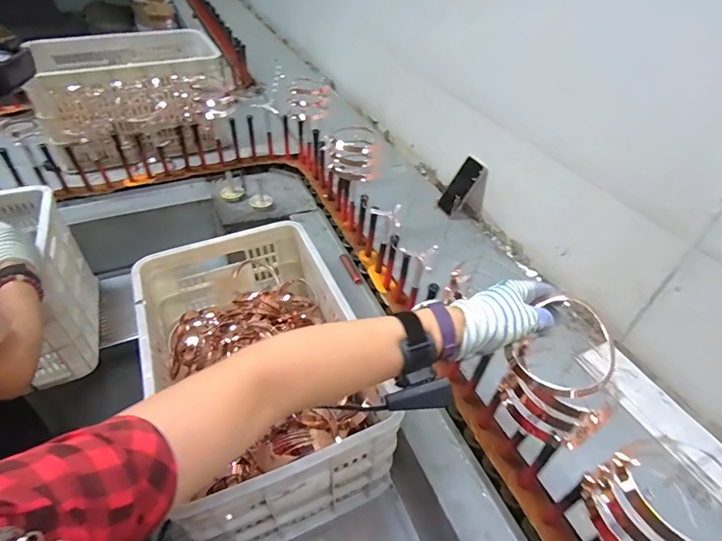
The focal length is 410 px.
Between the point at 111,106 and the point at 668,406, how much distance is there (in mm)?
1526

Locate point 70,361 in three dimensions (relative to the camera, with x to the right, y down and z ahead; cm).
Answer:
(-62.7, 19.7, 87.8)

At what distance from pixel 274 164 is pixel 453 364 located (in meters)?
0.875

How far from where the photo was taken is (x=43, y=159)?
1156mm

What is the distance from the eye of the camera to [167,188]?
3.795 feet

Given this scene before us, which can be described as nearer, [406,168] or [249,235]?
[249,235]

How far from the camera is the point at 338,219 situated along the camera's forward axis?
1111 millimetres

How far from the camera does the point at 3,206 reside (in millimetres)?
909

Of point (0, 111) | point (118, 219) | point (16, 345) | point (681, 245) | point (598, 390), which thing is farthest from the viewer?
point (0, 111)

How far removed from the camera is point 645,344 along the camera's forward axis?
0.808 m

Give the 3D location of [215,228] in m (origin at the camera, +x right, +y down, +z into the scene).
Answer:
(-0.392, -0.114, 1.108)

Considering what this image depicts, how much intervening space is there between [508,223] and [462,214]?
0.132 meters

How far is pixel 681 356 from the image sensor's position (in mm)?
757

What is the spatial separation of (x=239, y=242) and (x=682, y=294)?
84.5cm

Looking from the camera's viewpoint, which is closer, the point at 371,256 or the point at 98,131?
the point at 371,256

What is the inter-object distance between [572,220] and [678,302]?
0.900 feet

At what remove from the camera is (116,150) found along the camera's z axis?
1.212 metres

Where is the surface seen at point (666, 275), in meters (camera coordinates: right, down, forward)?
(0.538, 0.009, 0.744)

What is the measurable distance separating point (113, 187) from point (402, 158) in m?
0.880

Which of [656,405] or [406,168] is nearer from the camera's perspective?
[656,405]

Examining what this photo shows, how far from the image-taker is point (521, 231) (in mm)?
1078

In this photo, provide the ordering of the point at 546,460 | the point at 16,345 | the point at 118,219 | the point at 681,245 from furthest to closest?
1. the point at 118,219
2. the point at 681,245
3. the point at 546,460
4. the point at 16,345

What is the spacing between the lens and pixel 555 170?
1.035m
